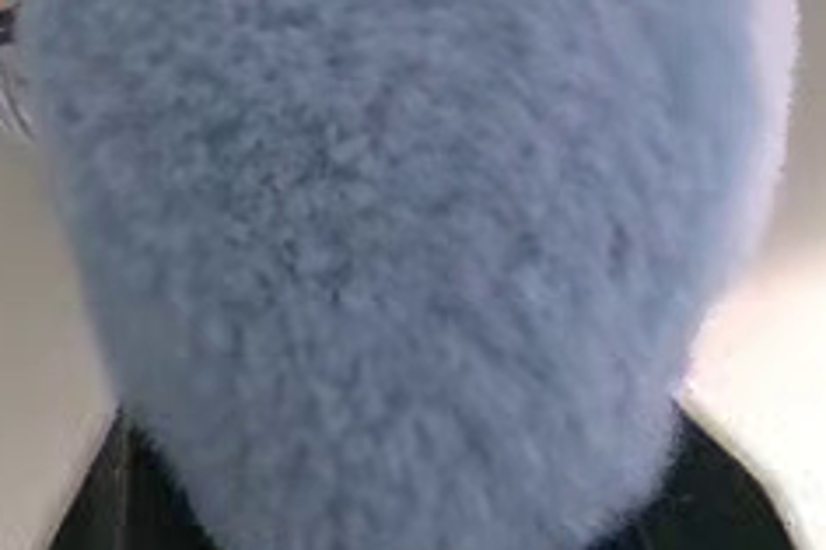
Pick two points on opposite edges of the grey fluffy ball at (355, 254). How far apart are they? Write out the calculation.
True size ~ 3.2 cm
Endpoints: (45, 157), (686, 358)
Size in pixels = sqrt((686 - 45)**2 + (358 - 157)**2) = 672 px
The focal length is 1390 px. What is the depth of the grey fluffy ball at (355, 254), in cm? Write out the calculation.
Depth = focal length * true size / size in pixels = 1390 * 3.2 / 672 = 6.6 cm
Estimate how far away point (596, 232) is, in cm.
6.1
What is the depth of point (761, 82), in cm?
6.5
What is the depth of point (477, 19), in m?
0.062
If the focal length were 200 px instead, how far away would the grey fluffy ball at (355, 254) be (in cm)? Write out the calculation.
Depth = focal length * true size / size in pixels = 200 * 3.2 / 672 = 1.0 cm
